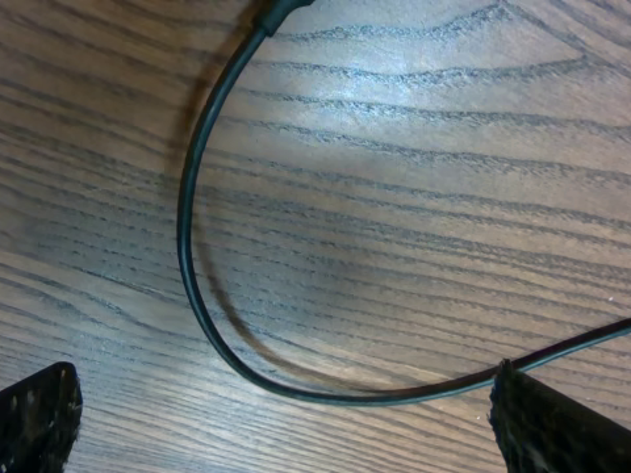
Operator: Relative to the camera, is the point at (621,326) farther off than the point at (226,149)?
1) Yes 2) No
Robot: 1) Yes
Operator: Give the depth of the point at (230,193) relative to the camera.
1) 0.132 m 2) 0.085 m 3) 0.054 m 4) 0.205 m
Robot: 1) 0.132 m
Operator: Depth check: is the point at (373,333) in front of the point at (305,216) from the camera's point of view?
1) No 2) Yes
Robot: 1) No
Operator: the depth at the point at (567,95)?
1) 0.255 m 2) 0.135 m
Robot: 2) 0.135 m
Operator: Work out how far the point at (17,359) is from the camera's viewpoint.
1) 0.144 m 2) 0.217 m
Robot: 1) 0.144 m
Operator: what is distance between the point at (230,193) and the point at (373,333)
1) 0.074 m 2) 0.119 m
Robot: 1) 0.074 m
